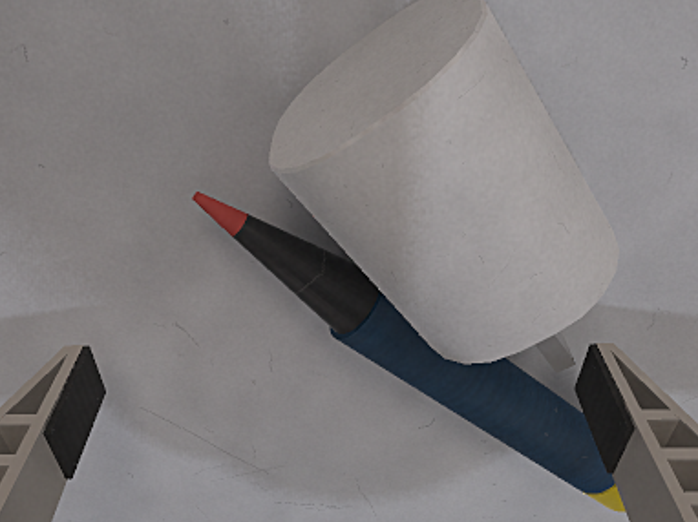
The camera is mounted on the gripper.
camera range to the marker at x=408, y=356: 0.131 m
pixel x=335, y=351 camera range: 0.154 m
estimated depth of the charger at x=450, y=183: 0.083 m
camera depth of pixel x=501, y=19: 0.109 m
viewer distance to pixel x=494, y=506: 0.195 m
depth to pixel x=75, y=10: 0.107 m
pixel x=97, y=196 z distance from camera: 0.128 m
